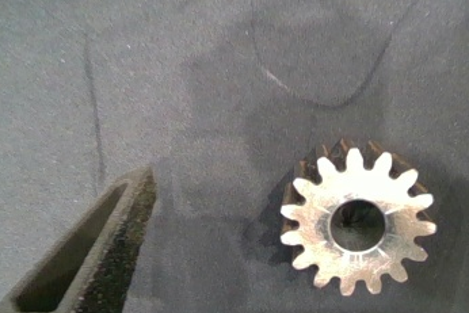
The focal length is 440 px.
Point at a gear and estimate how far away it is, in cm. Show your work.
Location: (353, 209)
Edge pixels: (285, 217), (427, 217)
Size in pixels = 427 − 285 = 142 px
True size ≈ 3.9 cm
Depth = focal length × true size ÷ size in pixels = 440 × 3.9 ÷ 142 = 12.1 cm
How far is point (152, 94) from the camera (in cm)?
13.7
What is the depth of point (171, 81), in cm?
13.6
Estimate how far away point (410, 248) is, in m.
0.12
